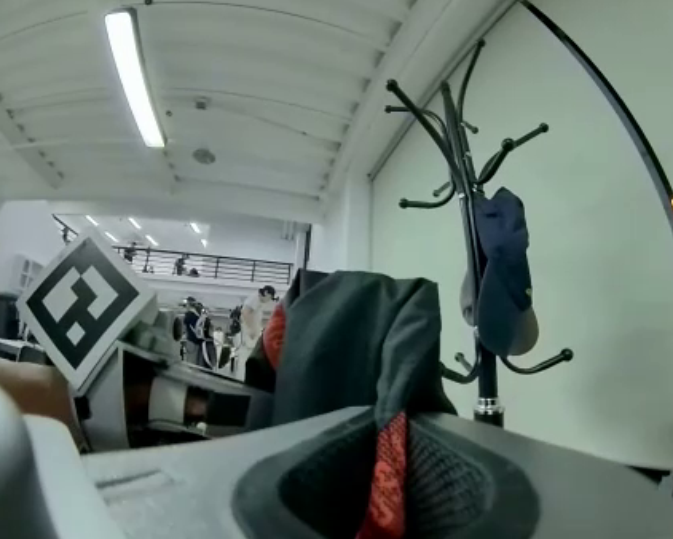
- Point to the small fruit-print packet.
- Small fruit-print packet not found
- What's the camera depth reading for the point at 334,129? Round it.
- Around 2.1 meters
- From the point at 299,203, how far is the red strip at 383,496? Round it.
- Around 3.3 meters
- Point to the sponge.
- No sponge in view
